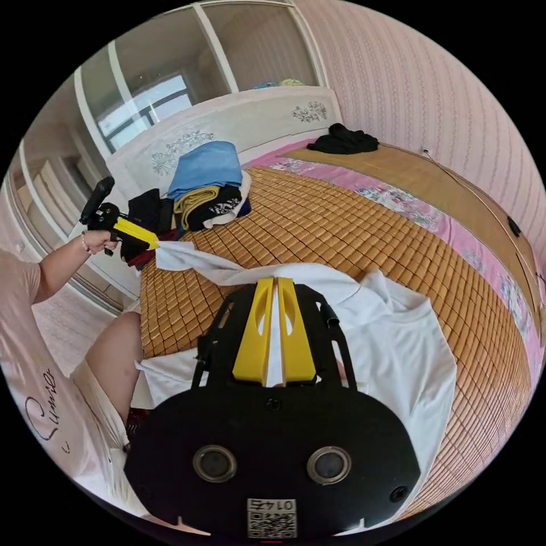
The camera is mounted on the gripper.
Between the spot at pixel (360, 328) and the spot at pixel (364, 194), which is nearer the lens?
the spot at pixel (360, 328)

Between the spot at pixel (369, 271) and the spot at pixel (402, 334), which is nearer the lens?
the spot at pixel (402, 334)

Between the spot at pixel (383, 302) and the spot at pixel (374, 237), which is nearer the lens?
the spot at pixel (383, 302)

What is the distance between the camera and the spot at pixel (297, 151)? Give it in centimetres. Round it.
75 centimeters

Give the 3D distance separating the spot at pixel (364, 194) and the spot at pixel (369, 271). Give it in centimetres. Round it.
30 centimeters

